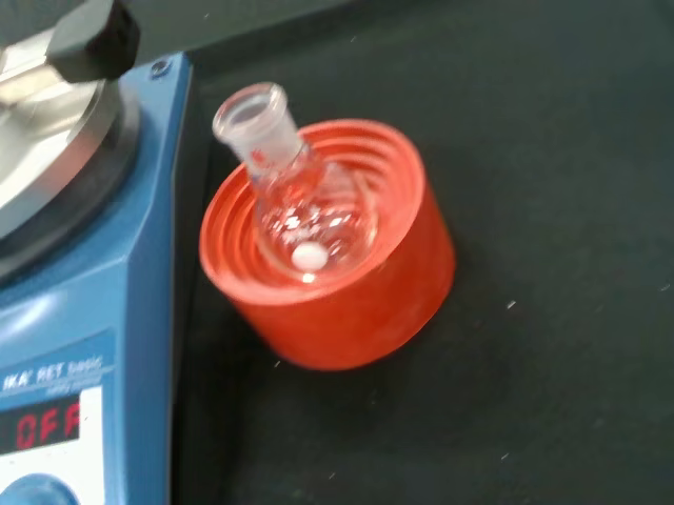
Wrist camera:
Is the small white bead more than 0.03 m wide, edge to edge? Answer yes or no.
no

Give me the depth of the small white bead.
0.237 m

